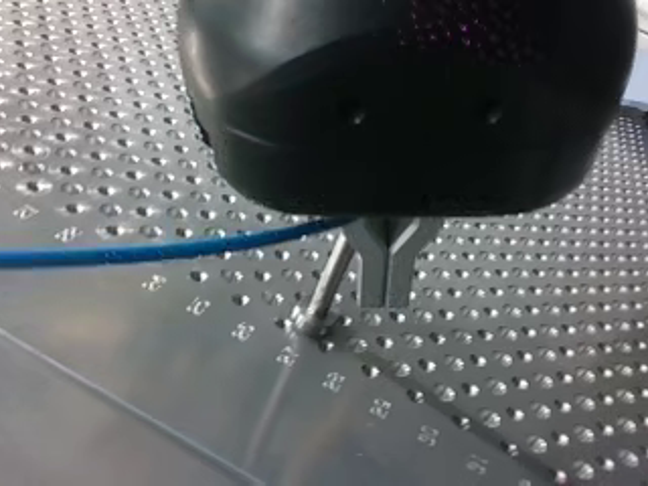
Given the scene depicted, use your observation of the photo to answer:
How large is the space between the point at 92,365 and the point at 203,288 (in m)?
0.058

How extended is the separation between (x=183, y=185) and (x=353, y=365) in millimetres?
126

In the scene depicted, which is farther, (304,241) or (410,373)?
(304,241)

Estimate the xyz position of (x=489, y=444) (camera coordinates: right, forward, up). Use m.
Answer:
(0.063, 0.231, -0.077)

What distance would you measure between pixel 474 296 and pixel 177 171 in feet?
0.530

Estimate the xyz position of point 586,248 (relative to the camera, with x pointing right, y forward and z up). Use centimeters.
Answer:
(16.9, 39.5, -0.3)

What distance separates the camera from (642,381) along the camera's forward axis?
297 mm

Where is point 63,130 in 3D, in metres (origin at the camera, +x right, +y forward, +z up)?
(-0.126, 0.305, 0.054)

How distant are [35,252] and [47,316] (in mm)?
34

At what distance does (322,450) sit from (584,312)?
0.628 feet

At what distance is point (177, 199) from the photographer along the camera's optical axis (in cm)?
29.1

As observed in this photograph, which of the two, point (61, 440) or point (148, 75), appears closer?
point (61, 440)

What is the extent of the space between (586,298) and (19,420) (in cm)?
28.7

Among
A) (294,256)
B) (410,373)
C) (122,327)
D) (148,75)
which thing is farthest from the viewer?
(148,75)

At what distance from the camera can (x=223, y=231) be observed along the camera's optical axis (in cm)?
28.2

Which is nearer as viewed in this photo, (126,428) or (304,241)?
(126,428)

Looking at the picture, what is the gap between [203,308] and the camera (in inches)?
9.42

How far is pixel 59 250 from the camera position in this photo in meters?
0.238

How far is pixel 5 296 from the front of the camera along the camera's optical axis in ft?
0.700

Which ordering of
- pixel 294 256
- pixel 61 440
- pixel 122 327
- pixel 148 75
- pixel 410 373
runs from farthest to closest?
pixel 148 75 > pixel 294 256 > pixel 410 373 > pixel 122 327 > pixel 61 440

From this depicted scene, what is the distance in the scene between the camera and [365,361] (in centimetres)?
24.5

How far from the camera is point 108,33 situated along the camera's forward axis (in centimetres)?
41.1

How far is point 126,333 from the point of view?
0.715 ft
